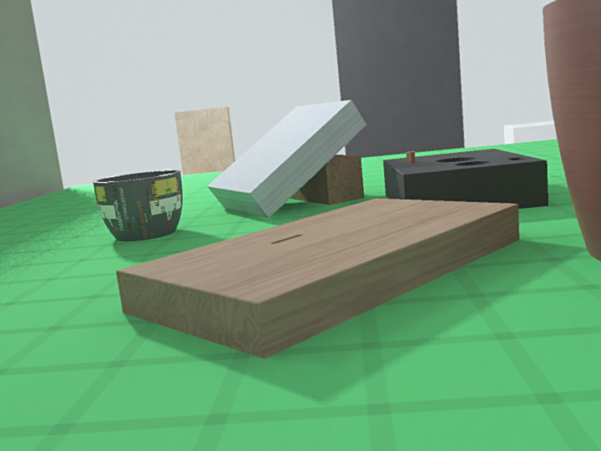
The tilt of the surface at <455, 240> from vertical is 0 degrees.
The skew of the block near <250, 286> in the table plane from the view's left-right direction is 45 degrees.
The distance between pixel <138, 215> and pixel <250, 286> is 26.9cm.
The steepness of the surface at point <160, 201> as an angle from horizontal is 84 degrees.
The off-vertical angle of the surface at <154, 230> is 26 degrees.
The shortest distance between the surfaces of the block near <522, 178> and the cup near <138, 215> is 18.5cm.
